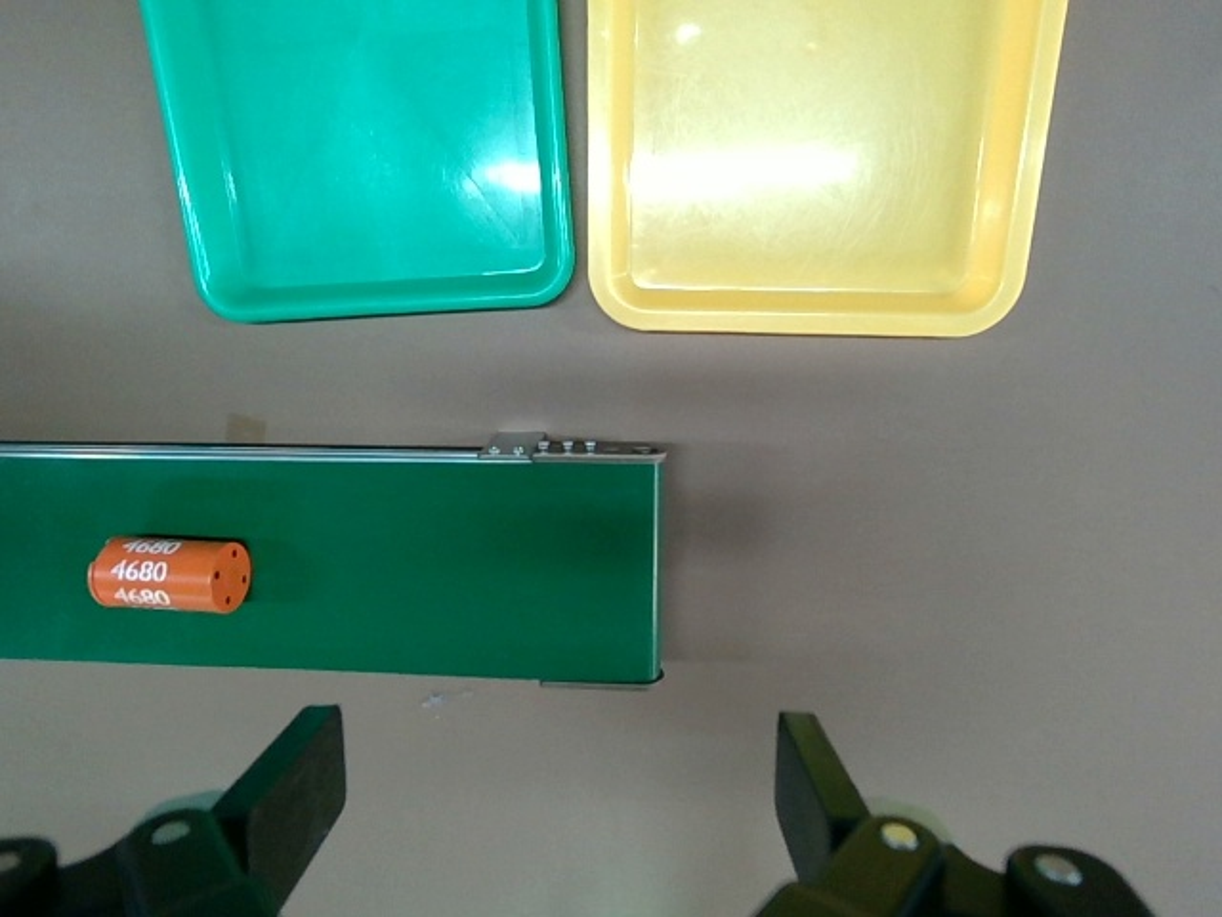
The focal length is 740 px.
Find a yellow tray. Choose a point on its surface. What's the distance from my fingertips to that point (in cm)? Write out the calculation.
Where the fingertips would meet: at (567, 730), depth ≈ 16.4 cm
Yellow tray: at (816, 167), depth ≈ 45.9 cm
Ahead = object depth - fingertip depth = 45.9 - 16.4 = 29.5 cm
Right of the fingertips ≈ 13.6 cm
Down from the fingertips ≈ -24.4 cm
Total distance = sqrt(ahead^2 + right^2 + down^2) = sqrt(29.5^2 + 13.6^2 + (-24.4)^2) = 40.6 cm
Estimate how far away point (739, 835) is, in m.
0.595
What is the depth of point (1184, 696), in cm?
53.3
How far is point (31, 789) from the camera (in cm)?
63.7
